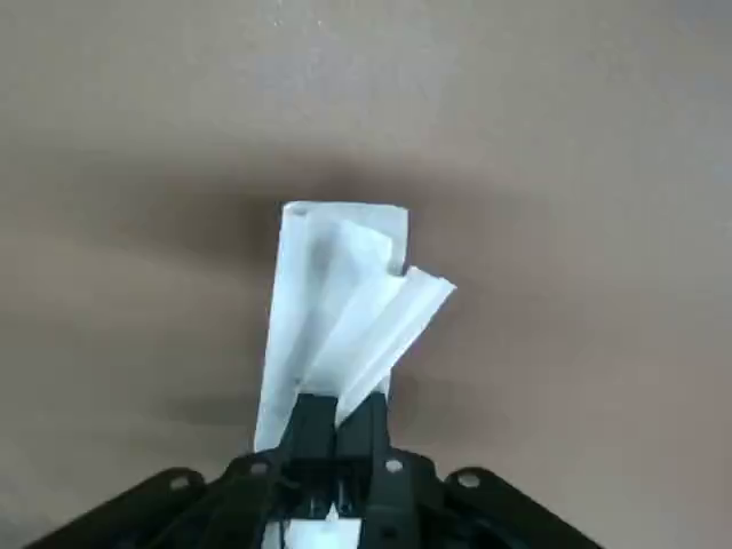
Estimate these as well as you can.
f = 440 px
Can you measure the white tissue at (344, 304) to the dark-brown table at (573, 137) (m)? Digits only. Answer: 0.094
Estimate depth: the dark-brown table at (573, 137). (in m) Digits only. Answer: 0.146
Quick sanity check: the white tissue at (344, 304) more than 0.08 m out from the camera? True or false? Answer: true
